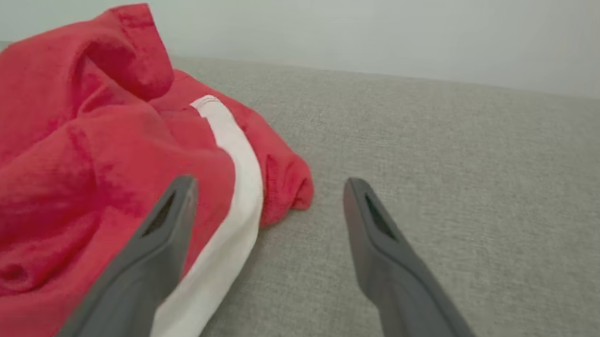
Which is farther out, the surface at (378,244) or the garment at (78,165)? the garment at (78,165)
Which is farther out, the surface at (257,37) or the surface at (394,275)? the surface at (257,37)
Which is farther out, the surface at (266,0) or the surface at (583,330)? the surface at (266,0)
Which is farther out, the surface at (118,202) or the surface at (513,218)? the surface at (513,218)
